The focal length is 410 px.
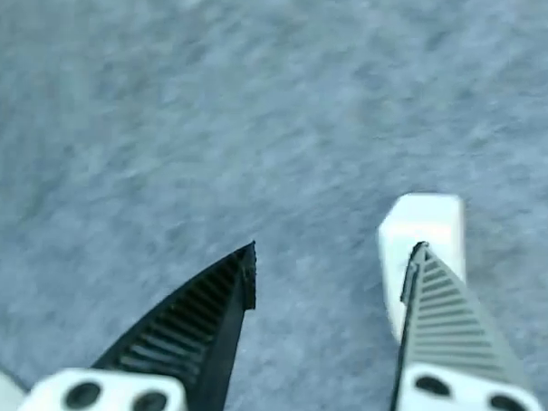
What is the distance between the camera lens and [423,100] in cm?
13.5

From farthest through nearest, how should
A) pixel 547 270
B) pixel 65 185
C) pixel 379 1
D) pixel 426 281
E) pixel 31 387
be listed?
1. pixel 31 387
2. pixel 65 185
3. pixel 547 270
4. pixel 379 1
5. pixel 426 281

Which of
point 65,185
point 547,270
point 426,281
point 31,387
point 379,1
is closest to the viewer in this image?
point 426,281

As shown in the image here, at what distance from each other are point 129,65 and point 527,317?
0.175 metres

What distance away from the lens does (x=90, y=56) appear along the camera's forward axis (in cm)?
14.8

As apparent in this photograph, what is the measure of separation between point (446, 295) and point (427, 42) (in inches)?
3.12

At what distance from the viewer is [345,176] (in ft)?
0.486

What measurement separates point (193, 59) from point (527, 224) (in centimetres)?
13.1

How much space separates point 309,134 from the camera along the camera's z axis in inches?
5.71

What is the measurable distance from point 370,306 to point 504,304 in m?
0.050

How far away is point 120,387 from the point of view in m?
0.074

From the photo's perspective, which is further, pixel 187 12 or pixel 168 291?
pixel 168 291

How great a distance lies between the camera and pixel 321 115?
0.142 m

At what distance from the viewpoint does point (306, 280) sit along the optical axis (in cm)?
16.6

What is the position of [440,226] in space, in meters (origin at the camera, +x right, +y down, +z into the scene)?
(0.051, 0.006, 0.124)

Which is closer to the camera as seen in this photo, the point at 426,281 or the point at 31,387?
the point at 426,281

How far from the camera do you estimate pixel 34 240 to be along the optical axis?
0.594 ft

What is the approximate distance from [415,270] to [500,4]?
85mm

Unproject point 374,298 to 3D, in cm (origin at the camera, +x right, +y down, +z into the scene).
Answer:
(4.0, 3.7, 16.3)

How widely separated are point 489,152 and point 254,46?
0.087 meters

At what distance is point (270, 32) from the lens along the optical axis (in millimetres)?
135

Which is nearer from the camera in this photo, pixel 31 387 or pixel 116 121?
pixel 116 121

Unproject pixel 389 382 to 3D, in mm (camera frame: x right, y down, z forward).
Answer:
(50, 76, 176)
